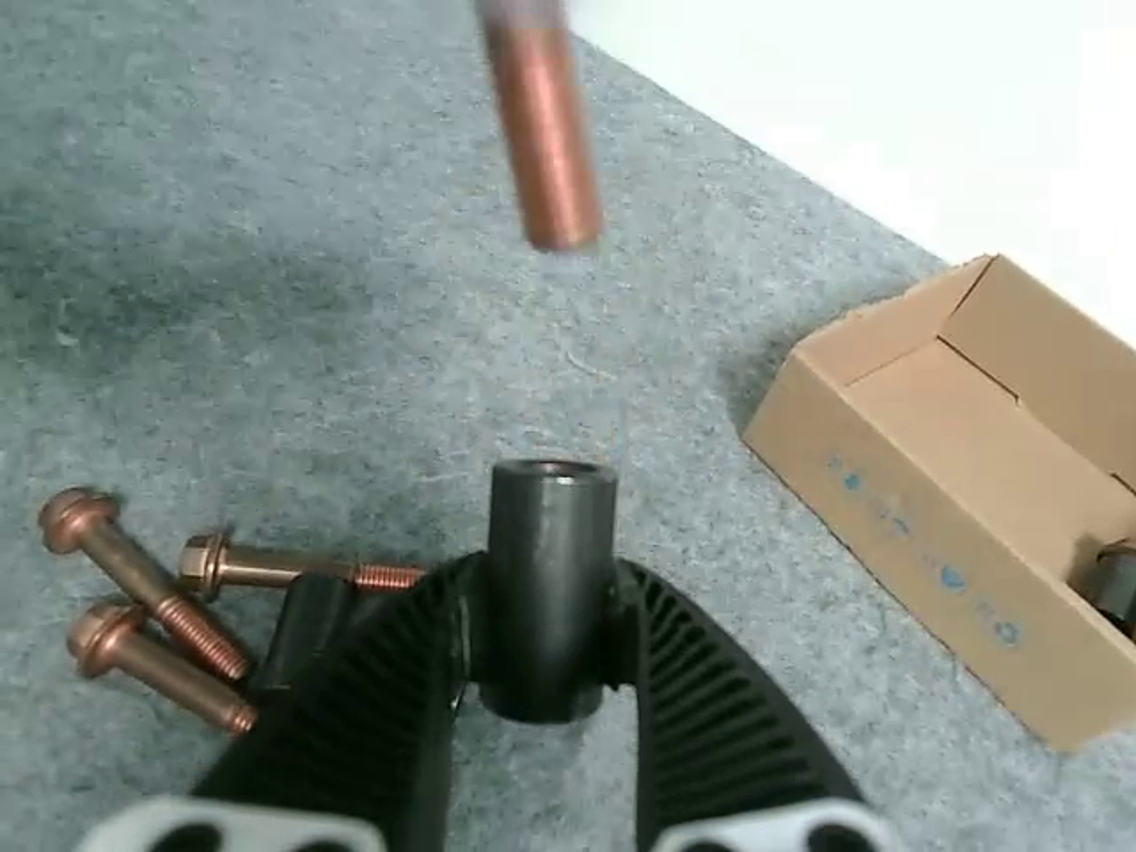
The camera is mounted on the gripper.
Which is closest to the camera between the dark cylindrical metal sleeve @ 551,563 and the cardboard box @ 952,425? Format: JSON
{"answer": "dark cylindrical metal sleeve"}
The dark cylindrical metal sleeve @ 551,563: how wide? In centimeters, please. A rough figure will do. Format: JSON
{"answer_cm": 2}
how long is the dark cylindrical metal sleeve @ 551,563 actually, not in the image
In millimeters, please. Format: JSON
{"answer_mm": 37}
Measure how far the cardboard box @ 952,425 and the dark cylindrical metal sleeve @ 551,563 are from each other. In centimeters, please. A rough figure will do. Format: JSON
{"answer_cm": 29}
